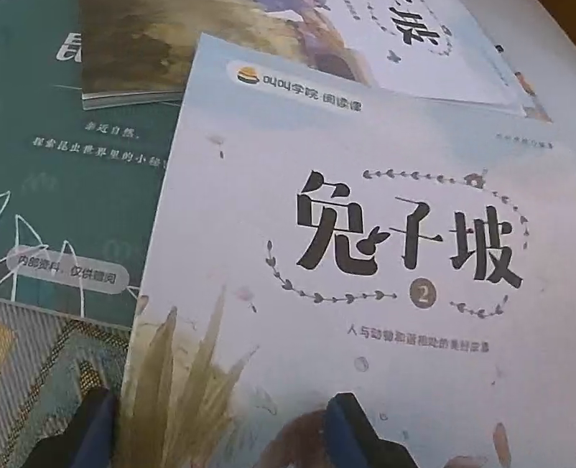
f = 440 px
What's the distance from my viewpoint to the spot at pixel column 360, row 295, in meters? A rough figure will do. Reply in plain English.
The spot at pixel column 360, row 295 sits 0.14 m from the camera.
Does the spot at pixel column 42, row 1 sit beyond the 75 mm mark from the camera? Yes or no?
yes
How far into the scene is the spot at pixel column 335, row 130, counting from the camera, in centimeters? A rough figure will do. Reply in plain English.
The spot at pixel column 335, row 130 appears at a camera distance of 16 cm.
